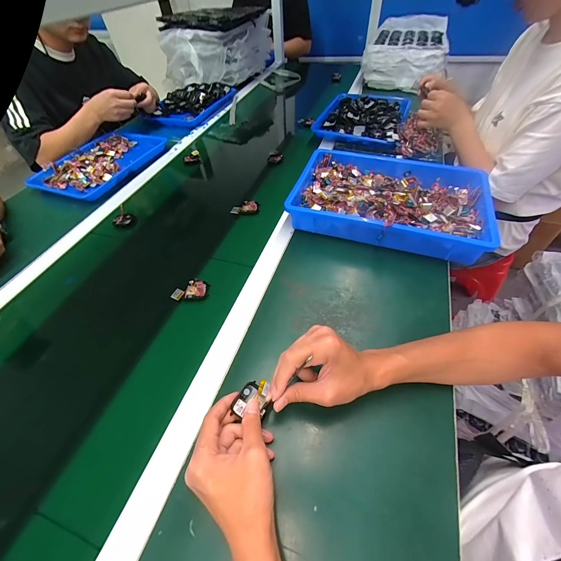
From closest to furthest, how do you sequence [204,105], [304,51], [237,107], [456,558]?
[456,558], [204,105], [237,107], [304,51]

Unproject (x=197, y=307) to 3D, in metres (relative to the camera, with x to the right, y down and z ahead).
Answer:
(-0.146, 0.047, 0.482)

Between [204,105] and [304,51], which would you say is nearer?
[204,105]

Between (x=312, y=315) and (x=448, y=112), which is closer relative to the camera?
(x=312, y=315)

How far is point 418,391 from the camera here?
359 mm

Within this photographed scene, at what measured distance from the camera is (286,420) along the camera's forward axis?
1.148 feet

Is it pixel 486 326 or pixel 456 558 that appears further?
pixel 486 326

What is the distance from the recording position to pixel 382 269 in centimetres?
51.4

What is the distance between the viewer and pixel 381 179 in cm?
56.7

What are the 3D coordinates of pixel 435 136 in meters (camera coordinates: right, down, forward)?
(0.428, -0.396, 0.760)

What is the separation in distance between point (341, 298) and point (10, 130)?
41.82 inches

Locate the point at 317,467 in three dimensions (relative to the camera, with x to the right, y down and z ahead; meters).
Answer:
(0.043, 0.218, 0.321)

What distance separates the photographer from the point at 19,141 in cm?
81.4

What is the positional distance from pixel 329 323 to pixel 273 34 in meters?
1.441

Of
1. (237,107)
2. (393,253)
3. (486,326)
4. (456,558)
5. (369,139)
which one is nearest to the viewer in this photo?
(456,558)

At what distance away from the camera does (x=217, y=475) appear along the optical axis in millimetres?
263

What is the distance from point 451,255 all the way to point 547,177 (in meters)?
0.389

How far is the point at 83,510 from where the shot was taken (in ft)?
1.082

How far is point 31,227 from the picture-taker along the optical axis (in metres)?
0.641

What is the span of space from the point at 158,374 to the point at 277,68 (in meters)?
1.460

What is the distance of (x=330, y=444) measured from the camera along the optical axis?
0.336m

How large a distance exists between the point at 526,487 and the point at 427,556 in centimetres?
14.9

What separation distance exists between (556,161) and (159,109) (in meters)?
1.191
